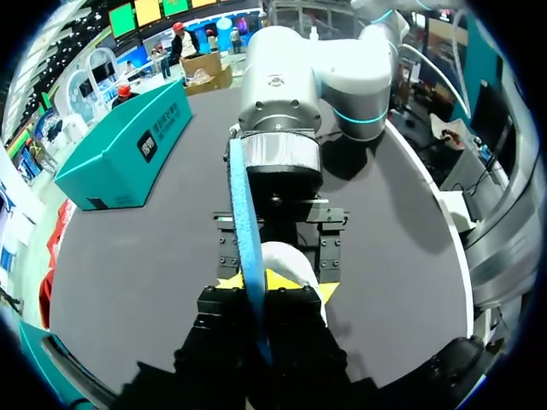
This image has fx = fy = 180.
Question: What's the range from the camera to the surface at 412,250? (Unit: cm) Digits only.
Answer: 21.2

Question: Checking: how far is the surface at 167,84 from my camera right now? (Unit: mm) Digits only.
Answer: 395

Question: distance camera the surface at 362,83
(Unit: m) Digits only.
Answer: 0.153

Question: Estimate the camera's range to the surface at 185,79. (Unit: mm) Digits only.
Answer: 1991

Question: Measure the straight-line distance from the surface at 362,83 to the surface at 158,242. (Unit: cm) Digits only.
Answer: 36.7

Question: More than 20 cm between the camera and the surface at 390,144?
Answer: yes

